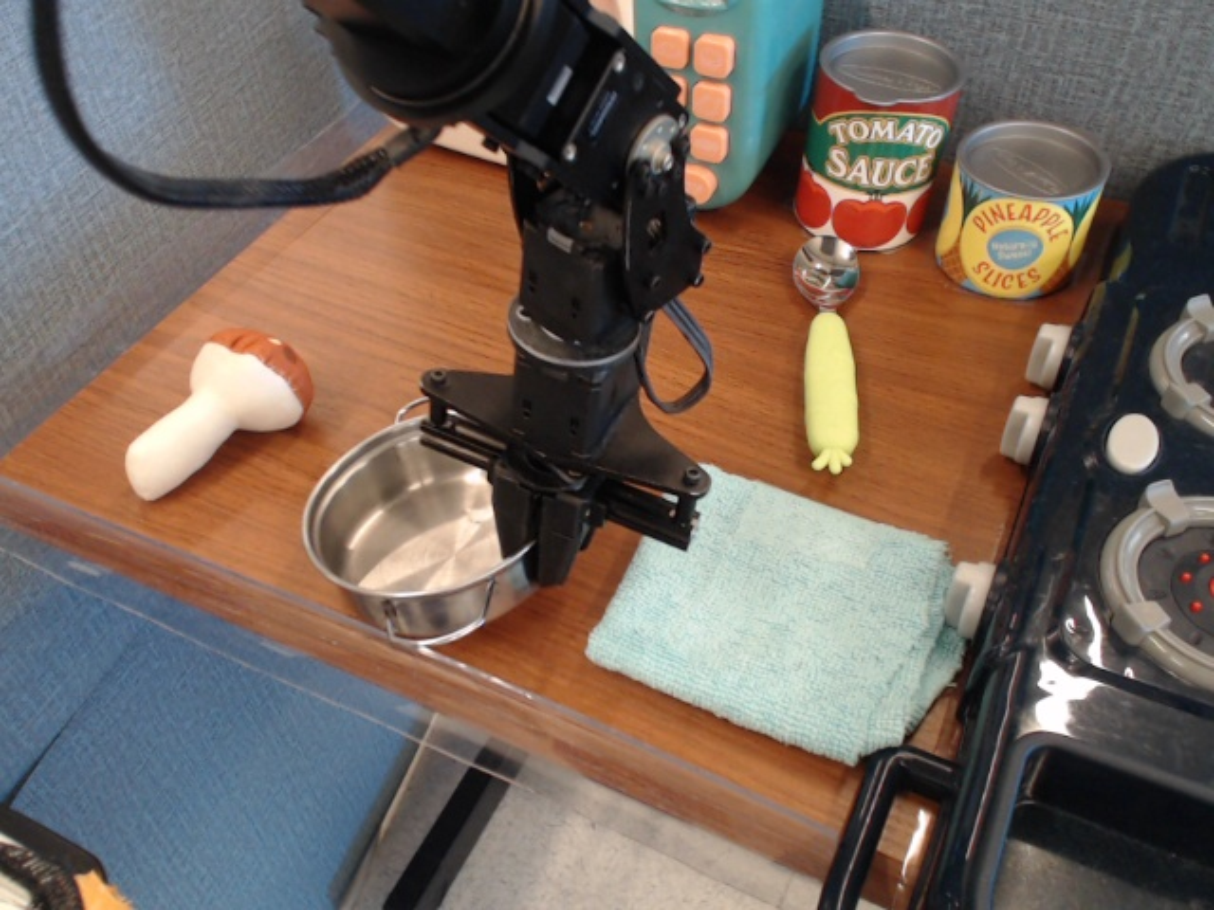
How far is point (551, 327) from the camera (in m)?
0.334
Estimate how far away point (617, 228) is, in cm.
31.8
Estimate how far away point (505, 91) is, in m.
0.218
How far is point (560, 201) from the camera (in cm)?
32.4
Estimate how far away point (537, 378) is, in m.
0.348
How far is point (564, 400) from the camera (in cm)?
35.0
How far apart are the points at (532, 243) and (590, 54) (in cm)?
7.1
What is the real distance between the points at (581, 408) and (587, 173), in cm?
9.5
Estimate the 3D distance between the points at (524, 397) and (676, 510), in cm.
6.2
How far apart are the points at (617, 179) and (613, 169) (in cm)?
0.5
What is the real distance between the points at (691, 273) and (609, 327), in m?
0.030
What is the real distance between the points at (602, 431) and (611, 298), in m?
0.057
